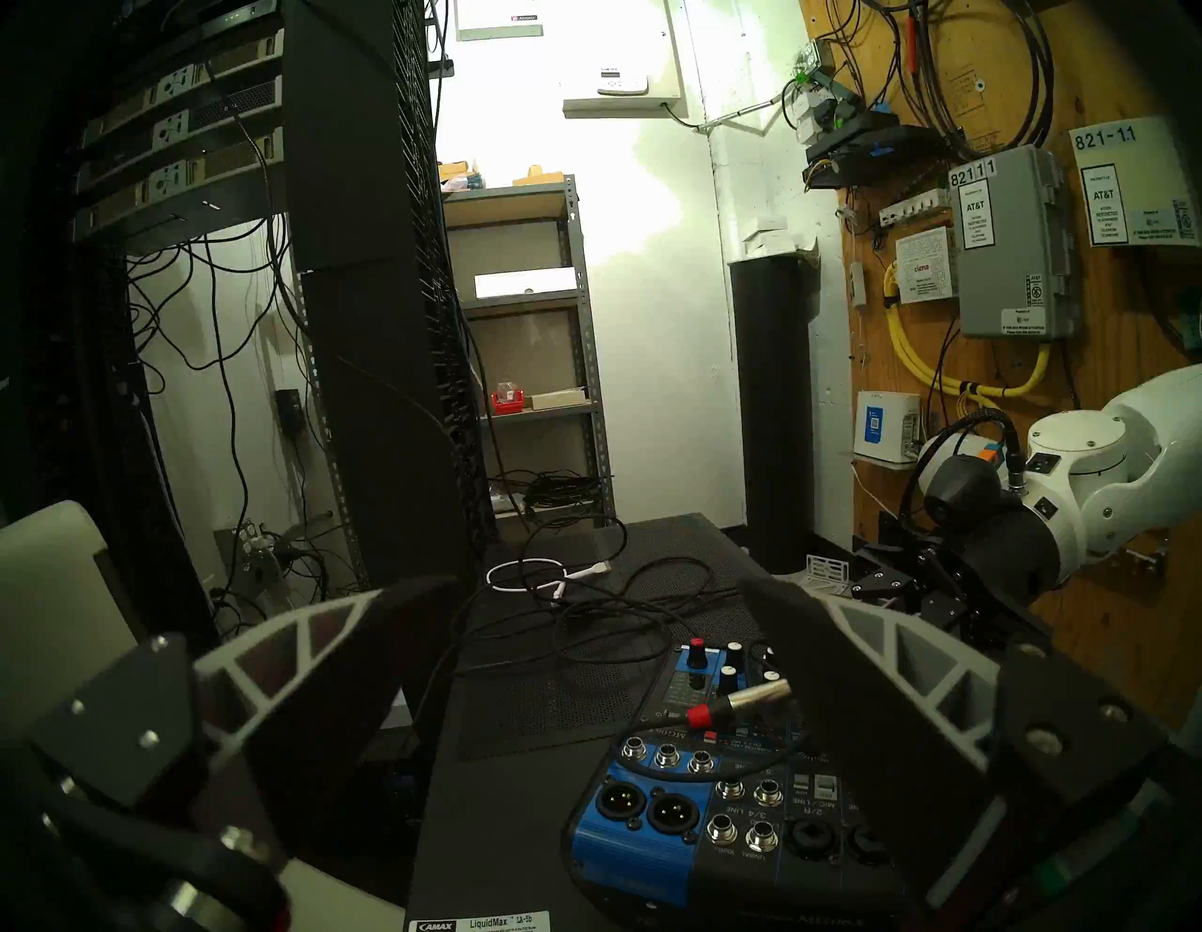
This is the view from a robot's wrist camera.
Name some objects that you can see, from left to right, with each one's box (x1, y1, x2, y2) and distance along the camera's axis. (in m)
1. metal shelving unit: [443, 175, 614, 514], 1.511 m
2. white box: [474, 266, 577, 299], 1.487 m
3. white box: [531, 388, 587, 410], 1.555 m
4. black cylindrical column: [730, 255, 819, 574], 1.609 m
5. white box: [853, 391, 920, 464], 1.259 m
6. yellow cable: [883, 262, 1051, 407], 1.084 m
7. white box: [895, 226, 956, 303], 1.034 m
8. black cable: [898, 408, 1025, 534], 0.254 m

